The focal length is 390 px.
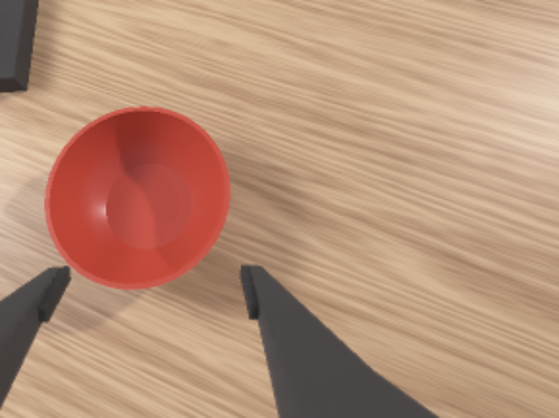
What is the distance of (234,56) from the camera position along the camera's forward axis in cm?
29.1

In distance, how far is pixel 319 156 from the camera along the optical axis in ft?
0.925

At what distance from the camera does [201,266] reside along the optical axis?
0.256 meters

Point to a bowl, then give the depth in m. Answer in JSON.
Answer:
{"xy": [137, 197], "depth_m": 0.255}

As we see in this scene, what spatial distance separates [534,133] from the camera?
0.304 m

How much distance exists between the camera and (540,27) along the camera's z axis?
325 millimetres

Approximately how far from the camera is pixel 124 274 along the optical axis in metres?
0.225

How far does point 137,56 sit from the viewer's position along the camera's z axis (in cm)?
28.2

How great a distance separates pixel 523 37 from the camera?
322mm
